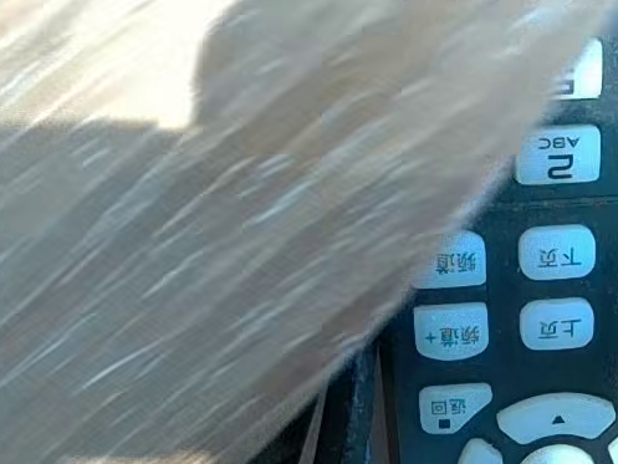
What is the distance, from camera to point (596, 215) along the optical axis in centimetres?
9.0

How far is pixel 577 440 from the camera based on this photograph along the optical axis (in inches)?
3.81

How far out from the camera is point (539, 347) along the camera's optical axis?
9.4 cm

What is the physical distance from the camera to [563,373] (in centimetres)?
9.5

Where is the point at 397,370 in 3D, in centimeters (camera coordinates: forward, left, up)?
(9.7, -1.1, -1.7)

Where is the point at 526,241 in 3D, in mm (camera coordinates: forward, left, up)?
(91, -25, -1)

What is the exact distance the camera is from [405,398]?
3.86 inches

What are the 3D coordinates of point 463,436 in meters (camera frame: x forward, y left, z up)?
(0.098, -0.019, -0.026)

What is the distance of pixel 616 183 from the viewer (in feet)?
0.291

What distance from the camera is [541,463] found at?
0.321 feet

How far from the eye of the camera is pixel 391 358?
9.7 cm

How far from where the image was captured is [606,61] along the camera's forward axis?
8.5 centimetres
